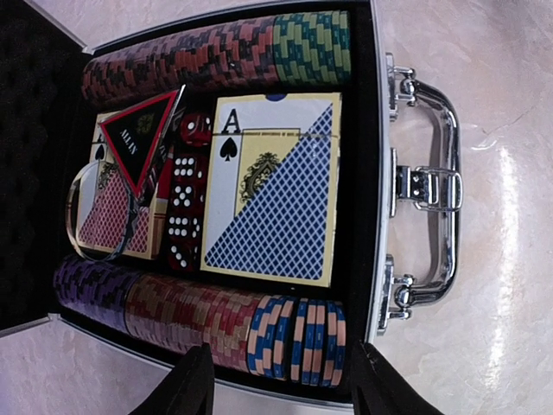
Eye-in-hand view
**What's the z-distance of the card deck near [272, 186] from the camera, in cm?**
13.9 centimeters, roughly.

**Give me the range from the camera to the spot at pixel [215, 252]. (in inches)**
5.7 inches, roughly.

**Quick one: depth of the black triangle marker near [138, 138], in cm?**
Roughly 15.4 centimeters.

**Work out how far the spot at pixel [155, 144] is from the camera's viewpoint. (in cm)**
It's roughly 15.0 centimeters from the lens.

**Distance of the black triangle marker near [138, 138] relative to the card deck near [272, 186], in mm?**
Somewhere around 81 millimeters.

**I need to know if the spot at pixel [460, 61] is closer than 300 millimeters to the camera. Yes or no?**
yes

